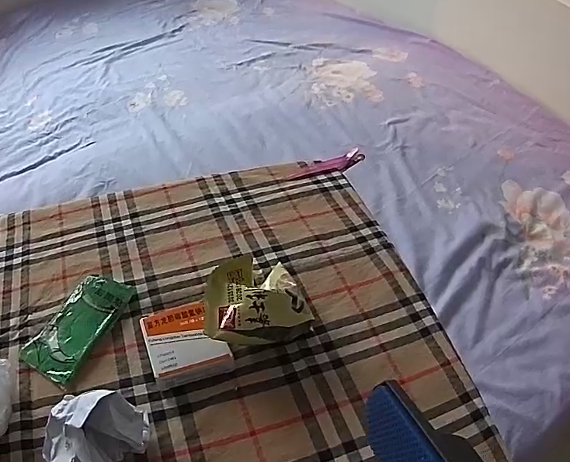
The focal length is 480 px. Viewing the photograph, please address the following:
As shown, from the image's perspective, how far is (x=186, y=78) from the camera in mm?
1126

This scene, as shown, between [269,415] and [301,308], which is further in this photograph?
[301,308]

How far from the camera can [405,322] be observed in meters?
0.330

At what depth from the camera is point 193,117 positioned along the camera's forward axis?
3.218 ft

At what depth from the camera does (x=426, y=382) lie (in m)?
0.294

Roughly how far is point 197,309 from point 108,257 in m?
0.108

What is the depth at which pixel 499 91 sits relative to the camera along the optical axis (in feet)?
3.560

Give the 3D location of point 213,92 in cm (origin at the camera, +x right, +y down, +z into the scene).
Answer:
(-15.6, -32.4, 107.7)

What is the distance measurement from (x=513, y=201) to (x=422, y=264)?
11.06 inches

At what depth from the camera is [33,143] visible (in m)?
0.909

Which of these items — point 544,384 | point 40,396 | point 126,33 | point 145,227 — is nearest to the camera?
point 40,396

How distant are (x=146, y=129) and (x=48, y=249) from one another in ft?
2.041

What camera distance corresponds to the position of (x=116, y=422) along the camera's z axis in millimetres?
220

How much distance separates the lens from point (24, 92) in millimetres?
1070

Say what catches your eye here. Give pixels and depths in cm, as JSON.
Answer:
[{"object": "small medicine box", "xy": [185, 349], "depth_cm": 28.7}, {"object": "crumpled snack wrapper", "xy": [255, 311], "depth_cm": 28.2}, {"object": "crumpled paper ball", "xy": [96, 446], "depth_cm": 21.4}, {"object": "green packet", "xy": [78, 330], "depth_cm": 29.9}]

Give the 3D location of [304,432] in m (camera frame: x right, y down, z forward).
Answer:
(0.015, 0.118, 0.266)

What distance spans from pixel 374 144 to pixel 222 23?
742 millimetres
